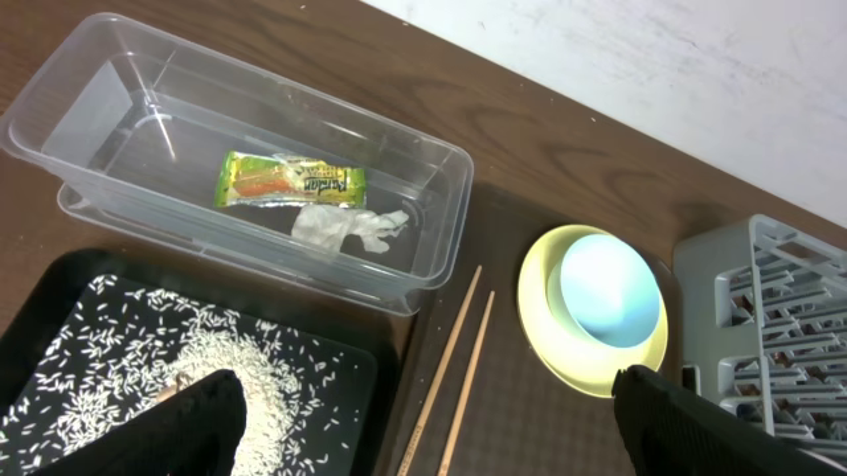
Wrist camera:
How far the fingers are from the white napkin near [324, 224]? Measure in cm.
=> 31.0 centimetres
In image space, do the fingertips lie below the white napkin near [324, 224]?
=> yes
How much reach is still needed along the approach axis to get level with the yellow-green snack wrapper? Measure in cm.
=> 32.1 centimetres
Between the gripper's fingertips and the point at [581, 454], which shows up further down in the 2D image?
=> the point at [581, 454]
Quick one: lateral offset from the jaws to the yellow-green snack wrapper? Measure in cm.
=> 13.3 centimetres left
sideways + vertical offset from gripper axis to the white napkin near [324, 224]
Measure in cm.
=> 9.2 centimetres left and 8.7 centimetres down
